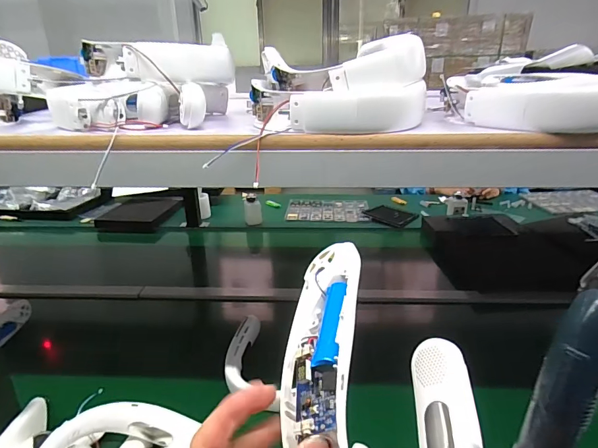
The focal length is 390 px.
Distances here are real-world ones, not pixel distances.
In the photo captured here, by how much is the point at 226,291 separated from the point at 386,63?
1.10m

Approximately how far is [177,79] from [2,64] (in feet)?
0.75

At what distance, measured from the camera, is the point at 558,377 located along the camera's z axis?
253mm

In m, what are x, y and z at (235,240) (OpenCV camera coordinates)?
(-0.241, 0.063, 1.468)

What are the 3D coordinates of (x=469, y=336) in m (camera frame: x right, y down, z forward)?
(0.450, 0.297, 1.025)

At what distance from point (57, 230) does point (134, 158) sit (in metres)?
0.41

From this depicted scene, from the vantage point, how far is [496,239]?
1263 millimetres

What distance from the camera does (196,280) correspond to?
151.3cm

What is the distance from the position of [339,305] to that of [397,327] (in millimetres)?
898

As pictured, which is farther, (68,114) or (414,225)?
(414,225)

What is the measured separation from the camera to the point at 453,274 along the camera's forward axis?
50.27 inches

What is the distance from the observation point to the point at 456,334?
1.03 metres

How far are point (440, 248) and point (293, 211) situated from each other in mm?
567

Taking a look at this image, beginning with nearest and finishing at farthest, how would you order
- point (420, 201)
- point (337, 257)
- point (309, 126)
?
point (337, 257), point (309, 126), point (420, 201)

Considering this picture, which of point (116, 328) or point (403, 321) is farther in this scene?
point (116, 328)

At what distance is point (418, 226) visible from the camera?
140.7 cm

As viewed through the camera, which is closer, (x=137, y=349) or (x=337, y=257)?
(x=337, y=257)

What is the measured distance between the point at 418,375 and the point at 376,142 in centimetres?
23.7

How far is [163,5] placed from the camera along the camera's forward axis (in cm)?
115.7

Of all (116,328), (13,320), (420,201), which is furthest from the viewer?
(420,201)

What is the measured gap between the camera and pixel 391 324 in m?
1.10

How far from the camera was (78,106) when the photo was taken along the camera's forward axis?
43.2 centimetres

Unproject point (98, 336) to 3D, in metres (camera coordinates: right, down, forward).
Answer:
(-0.712, 0.399, 1.379)
